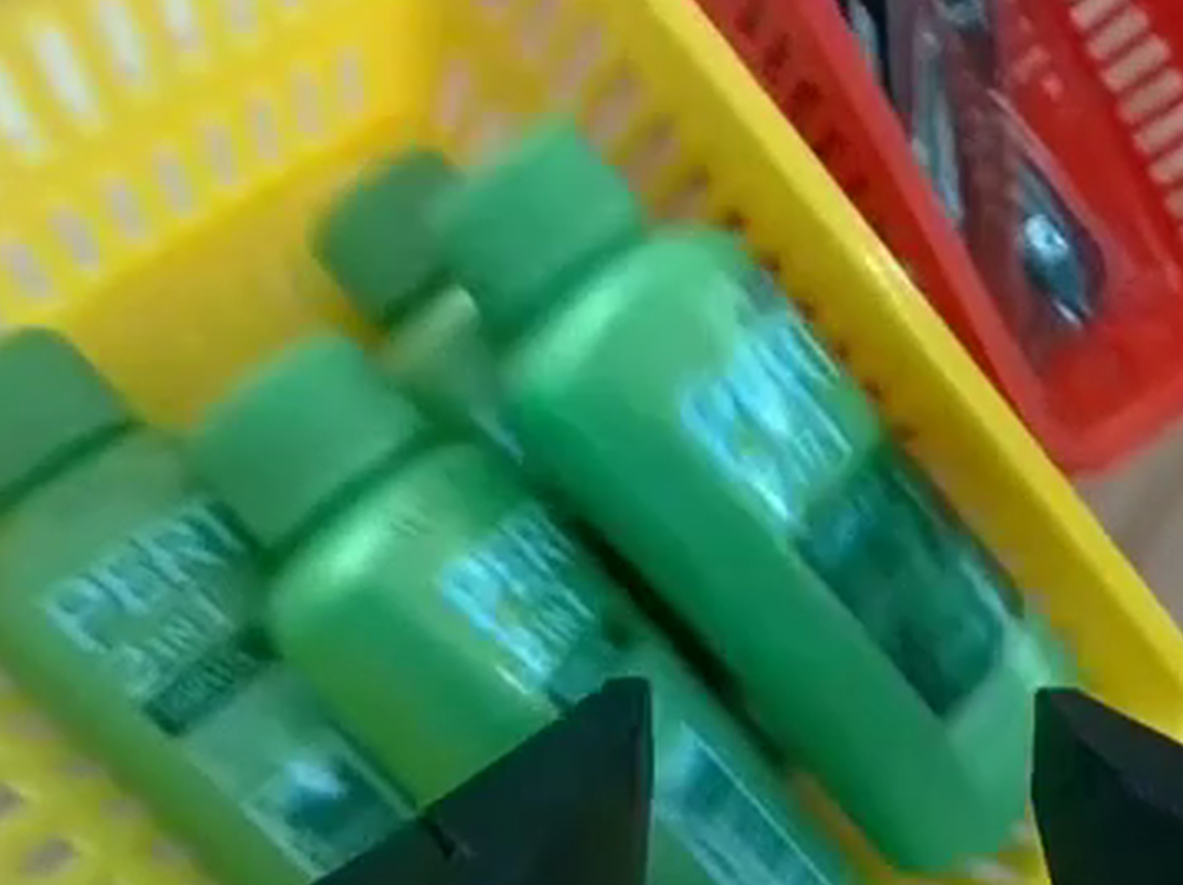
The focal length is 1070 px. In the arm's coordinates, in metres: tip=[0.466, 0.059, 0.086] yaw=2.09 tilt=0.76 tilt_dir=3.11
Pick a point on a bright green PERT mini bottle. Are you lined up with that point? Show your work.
Bright green PERT mini bottle: pixel (745, 536)
Where the gripper would land, going straight down: (586, 791)
Gap right in the image ≈ -0.001 m
Gap up in the image ≈ 0.027 m
Image right, in the arm's axes = (cos(yaw), sin(yaw)) = (cos(2.09), sin(2.09)) = (-0.496, 0.868)
Image up, in the arm's axes = (-sin(yaw), cos(yaw)) = (-0.868, -0.496)
Move = gap right · image right + gap up · image up = -0.001 · (-0.496, 0.868) + 0.027 · (-0.868, -0.496) = (-0.023, -0.014) m
New position = tip + move = (0.466, 0.059) + (-0.023, -0.014) = (0.443, 0.045) m
Distance to move = √((-0.023)² + (-0.014)²) = 0.027 m
Lined up (within 0.02 m)? 0.027 ≥ 0.02, so no
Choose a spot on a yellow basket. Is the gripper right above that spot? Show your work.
Yellow basket: pixel (180, 70)
Where the gripper would land, going straight down: (586, 791)
Gap right in the image ≈ -0.073 m
Gap up in the image ≈ 0.092 m
Image right, in the arm's axes = (cos(yaw), sin(yaw)) = (cos(2.09), sin(2.09)) = (-0.496, 0.868)
Image up, in the arm's axes = (-sin(yaw), cos(yaw)) = (-0.868, -0.496)
Move = gap right · image right + gap up · image up = -0.073 · (-0.496, 0.868) + 0.092 · (-0.868, -0.496) = (-0.044, -0.109) m
New position = tip + move = (0.466, 0.059) + (-0.044, -0.109) = (0.422, -0.050) m
Distance to move = √((-0.044)² + (-0.109)²) = 0.118 m
Lined up (within 0.02 m)? 0.118 ≥ 0.02, so no
